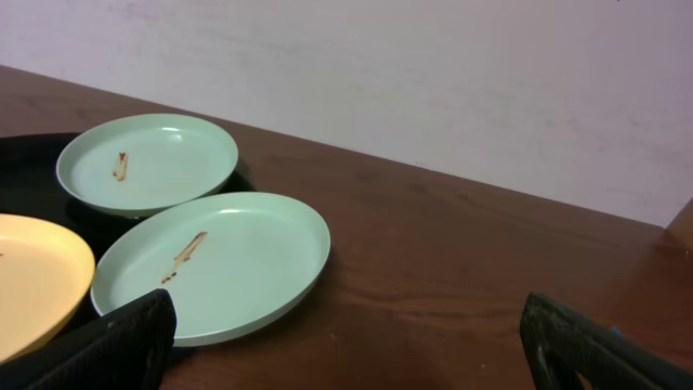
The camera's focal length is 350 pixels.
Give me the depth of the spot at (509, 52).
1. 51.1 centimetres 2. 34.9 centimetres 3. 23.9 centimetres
1
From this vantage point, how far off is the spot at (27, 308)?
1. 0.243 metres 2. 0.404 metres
1
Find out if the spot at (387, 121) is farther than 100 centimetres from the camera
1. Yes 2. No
2
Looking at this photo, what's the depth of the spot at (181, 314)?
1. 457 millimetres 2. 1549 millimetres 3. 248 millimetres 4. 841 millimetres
3
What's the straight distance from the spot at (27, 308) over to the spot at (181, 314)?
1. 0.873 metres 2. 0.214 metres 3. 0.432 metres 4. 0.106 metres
4
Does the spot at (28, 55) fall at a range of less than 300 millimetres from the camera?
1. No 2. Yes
1
